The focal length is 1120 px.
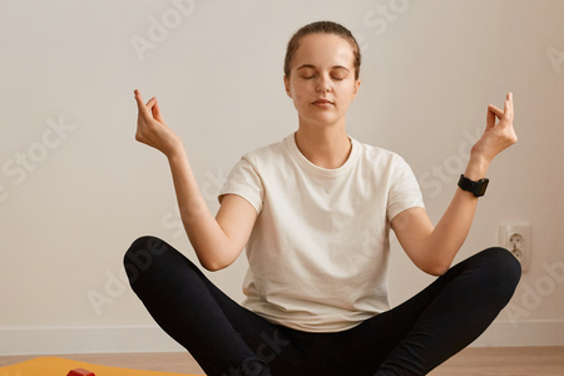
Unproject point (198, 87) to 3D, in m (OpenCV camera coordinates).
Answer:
(-0.23, -0.28, 3.09)

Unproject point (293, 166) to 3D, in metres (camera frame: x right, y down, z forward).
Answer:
(0.03, -0.05, 2.38)

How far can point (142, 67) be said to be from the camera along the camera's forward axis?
10.0ft

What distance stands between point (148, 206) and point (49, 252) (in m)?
0.30

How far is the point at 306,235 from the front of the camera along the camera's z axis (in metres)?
2.35

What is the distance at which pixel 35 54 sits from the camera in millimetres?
3012

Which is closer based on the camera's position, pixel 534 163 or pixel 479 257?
pixel 479 257

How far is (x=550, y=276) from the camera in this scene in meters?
3.30

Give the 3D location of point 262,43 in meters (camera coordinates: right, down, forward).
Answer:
(-0.05, -0.40, 3.12)

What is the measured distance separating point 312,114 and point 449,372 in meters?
0.88

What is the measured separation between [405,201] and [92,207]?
104cm

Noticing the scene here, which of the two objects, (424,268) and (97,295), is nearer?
(424,268)

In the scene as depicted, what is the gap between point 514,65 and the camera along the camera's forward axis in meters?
3.24

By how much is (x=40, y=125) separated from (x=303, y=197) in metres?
0.97

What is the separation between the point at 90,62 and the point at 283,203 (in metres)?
0.93

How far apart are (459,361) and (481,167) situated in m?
0.94

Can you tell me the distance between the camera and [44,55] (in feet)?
9.89

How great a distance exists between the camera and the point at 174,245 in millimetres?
3082

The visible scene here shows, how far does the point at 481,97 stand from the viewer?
3.23 metres

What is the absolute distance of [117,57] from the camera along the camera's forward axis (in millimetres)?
3048
